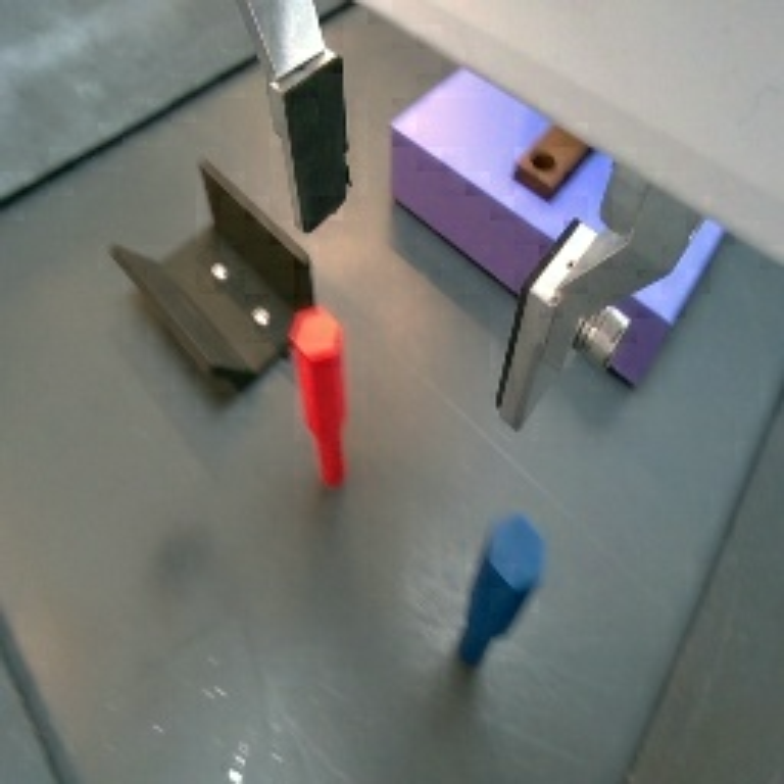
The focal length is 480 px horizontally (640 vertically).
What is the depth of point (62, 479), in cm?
29.6
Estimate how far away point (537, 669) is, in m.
0.251
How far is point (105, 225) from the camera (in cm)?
40.3
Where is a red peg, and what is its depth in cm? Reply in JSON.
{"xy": [316, 338], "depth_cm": 21.9}
